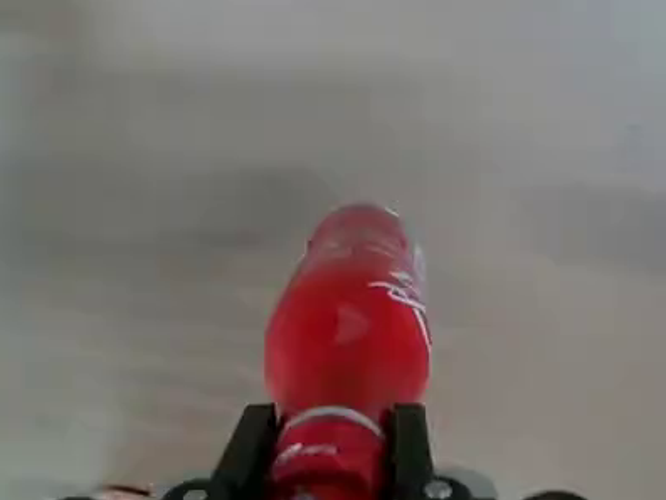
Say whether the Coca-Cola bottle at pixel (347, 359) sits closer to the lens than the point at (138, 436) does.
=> Yes
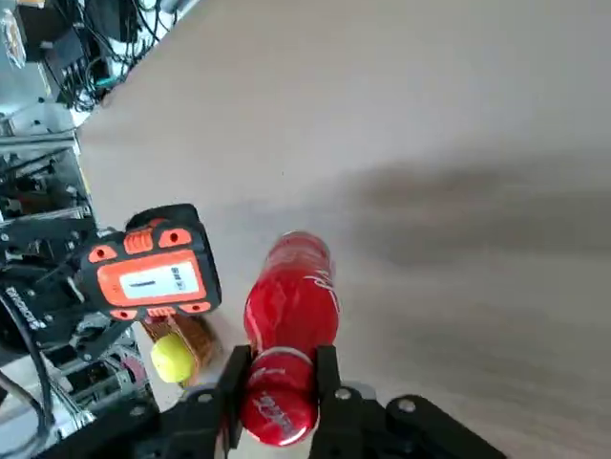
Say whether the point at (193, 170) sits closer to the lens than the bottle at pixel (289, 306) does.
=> No
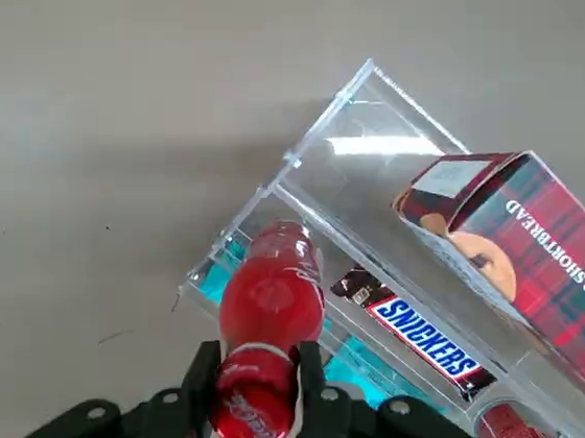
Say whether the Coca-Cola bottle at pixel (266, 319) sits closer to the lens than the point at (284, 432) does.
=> No
